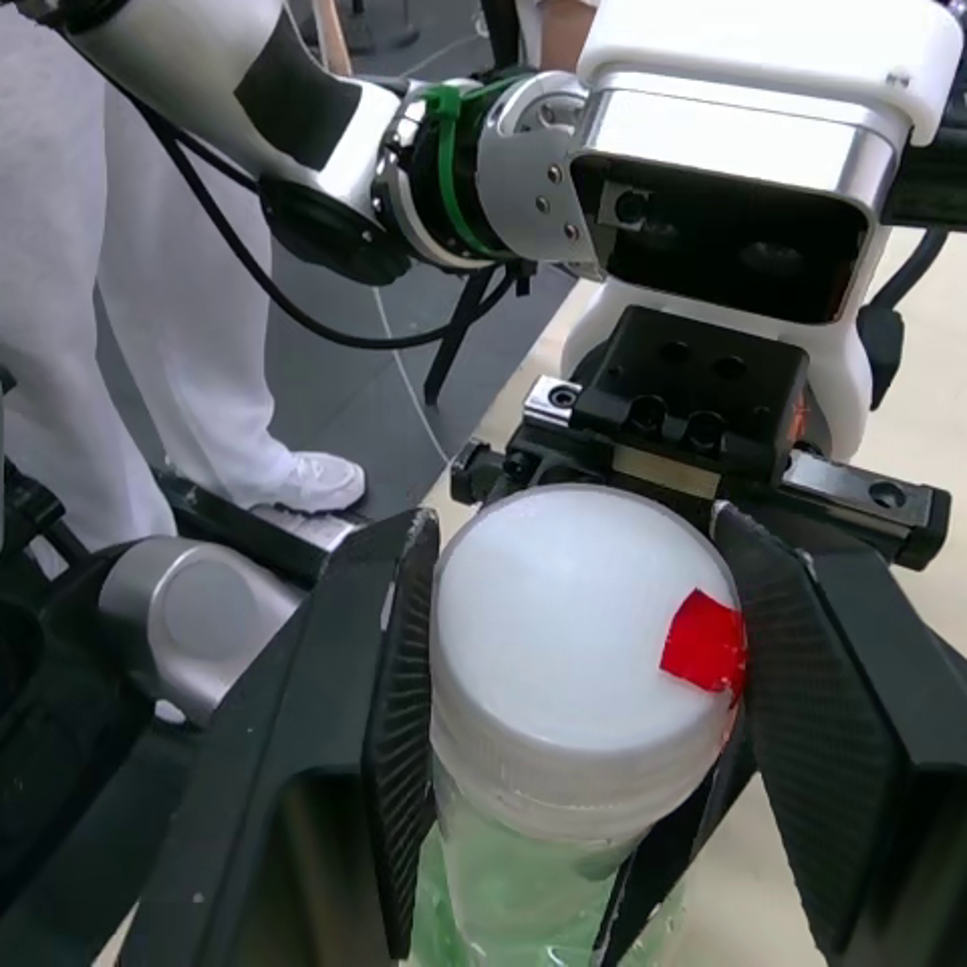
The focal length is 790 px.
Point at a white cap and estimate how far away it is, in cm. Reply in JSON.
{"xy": [565, 730], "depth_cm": 8.5}
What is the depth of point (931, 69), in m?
0.086
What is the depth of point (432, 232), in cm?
27.7
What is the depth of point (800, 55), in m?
0.088
